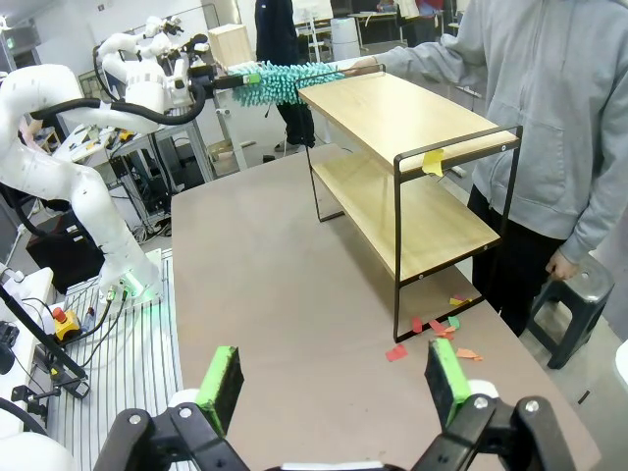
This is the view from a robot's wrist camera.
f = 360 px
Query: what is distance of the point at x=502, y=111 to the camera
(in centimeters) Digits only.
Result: 63.4
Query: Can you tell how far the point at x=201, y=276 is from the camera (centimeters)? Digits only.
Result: 81.9
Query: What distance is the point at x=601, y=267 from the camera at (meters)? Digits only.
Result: 1.079
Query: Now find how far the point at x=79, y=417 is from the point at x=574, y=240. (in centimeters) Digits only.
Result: 123.1
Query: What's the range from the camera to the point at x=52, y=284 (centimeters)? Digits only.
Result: 206.7
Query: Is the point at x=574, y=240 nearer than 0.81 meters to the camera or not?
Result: Yes
